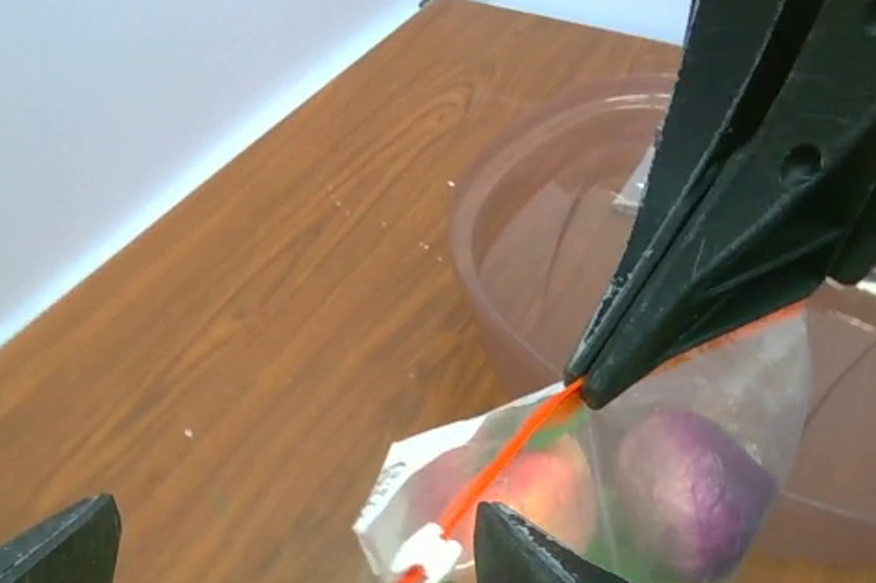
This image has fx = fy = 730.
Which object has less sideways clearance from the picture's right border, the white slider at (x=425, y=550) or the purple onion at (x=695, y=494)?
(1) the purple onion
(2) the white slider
(1) the purple onion
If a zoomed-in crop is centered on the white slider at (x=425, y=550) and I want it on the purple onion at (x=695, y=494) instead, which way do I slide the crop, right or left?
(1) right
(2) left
(1) right
